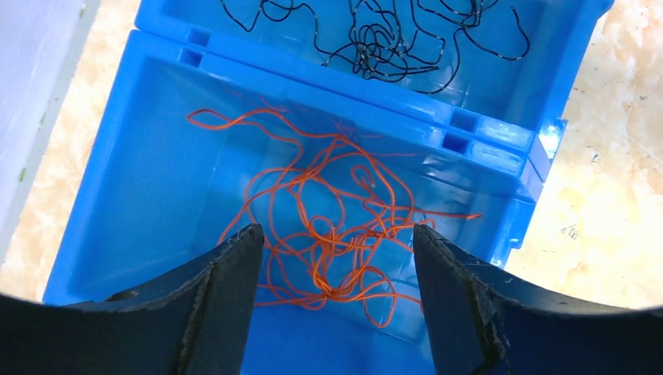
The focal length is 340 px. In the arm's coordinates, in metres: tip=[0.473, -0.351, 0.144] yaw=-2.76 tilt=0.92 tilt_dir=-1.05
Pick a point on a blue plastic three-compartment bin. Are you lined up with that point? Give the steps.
Blue plastic three-compartment bin: pixel (475, 134)
Spot straight below the gripper: (364, 218)
Offset right in the image ≈ 0.062 m
Offset up in the image ≈ 0.043 m
Image right, in the arm's axes = (cos(yaw), sin(yaw)) = (cos(-2.76), sin(-2.76)) = (-0.928, -0.372)
Image up, in the arm's axes = (-sin(yaw), cos(yaw)) = (0.372, -0.928)
Move = offset right × image right + offset up × image up = 0.062 × (-0.928, -0.372) + 0.043 × (0.372, -0.928) = (-0.042, -0.063) m
Goal = tip + move = (0.473, -0.351) + (-0.042, -0.063) = (0.431, -0.414) m
Distance to move = √((-0.042)² + (-0.063)²) = 0.076 m
Lined up (within 0.02 m)? 0.076 ≥ 0.02, so no
